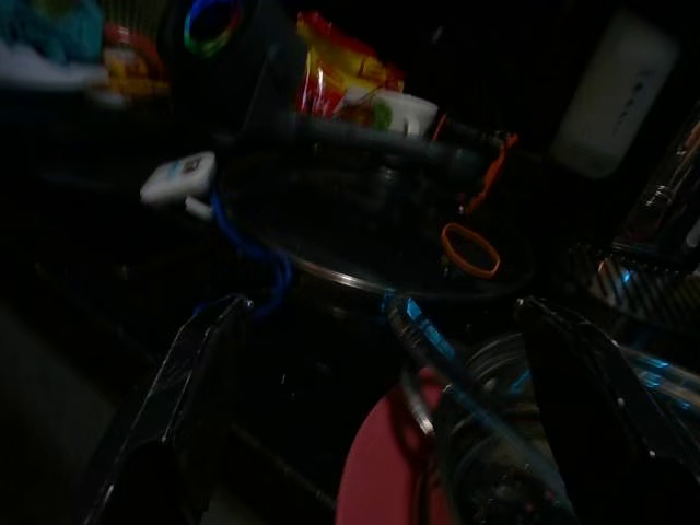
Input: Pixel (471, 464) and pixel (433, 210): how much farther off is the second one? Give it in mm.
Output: 237
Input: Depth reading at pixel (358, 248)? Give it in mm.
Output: 297
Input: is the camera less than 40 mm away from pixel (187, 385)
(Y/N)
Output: N
